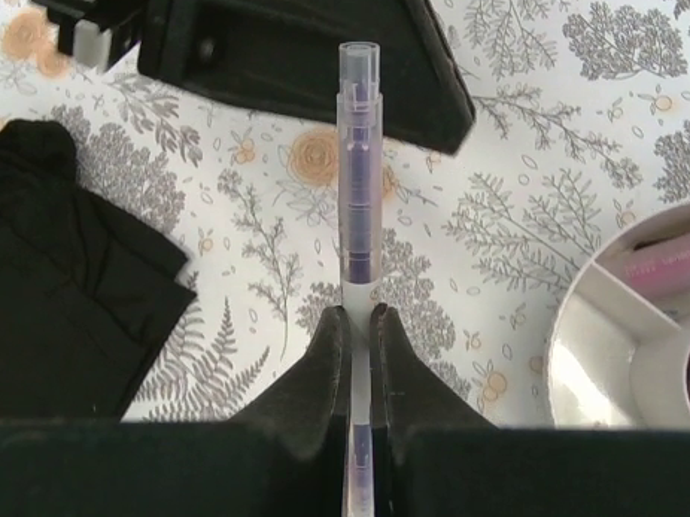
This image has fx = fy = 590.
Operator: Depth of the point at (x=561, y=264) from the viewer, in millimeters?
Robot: Approximately 326 millimeters.
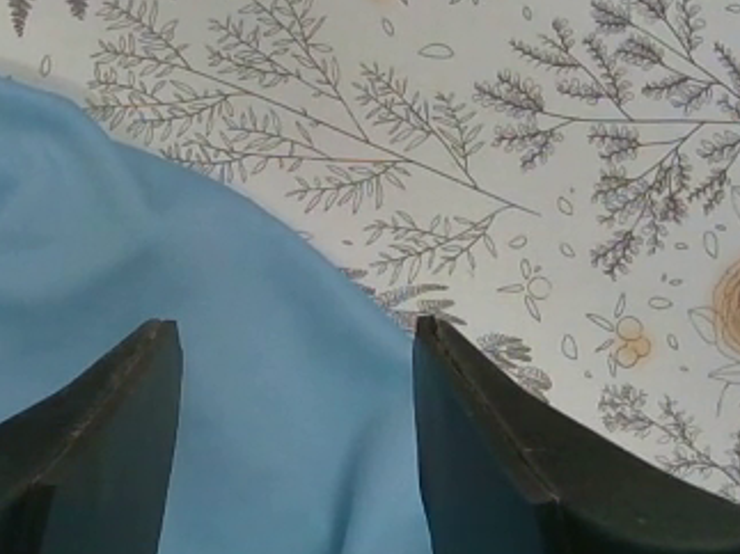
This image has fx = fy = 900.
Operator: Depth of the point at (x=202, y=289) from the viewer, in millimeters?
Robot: Approximately 272 millimeters.
